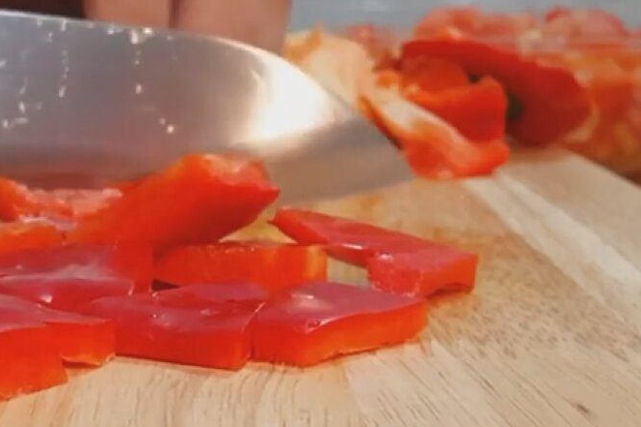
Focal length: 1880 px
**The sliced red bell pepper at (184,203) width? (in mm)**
Maybe 17 mm.

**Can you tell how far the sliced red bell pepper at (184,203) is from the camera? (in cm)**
I'd say 40.8 cm.

